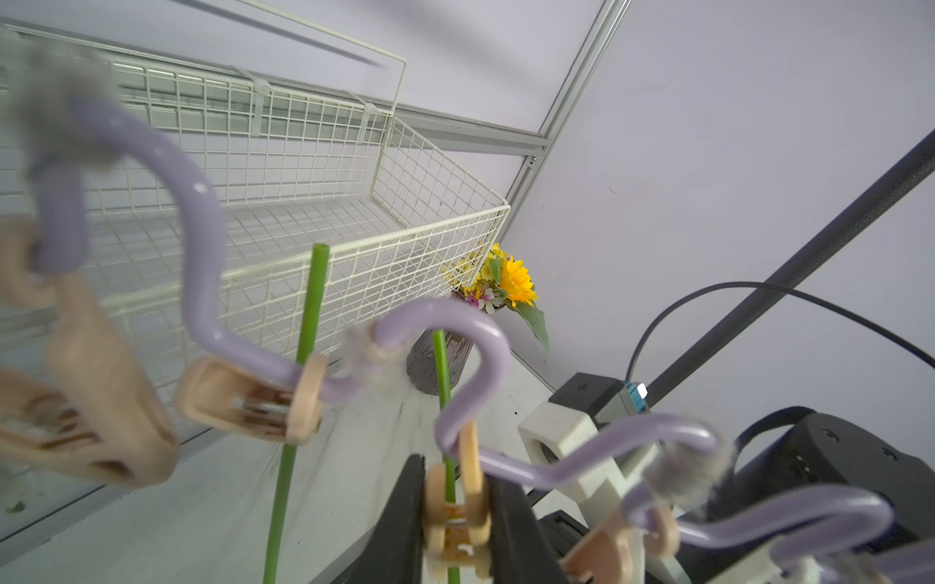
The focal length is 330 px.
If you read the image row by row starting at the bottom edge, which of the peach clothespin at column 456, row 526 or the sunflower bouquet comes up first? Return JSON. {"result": "the peach clothespin"}
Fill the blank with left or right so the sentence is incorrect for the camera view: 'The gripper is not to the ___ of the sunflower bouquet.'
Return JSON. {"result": "left"}
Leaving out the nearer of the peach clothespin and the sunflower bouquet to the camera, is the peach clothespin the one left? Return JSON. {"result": "no"}
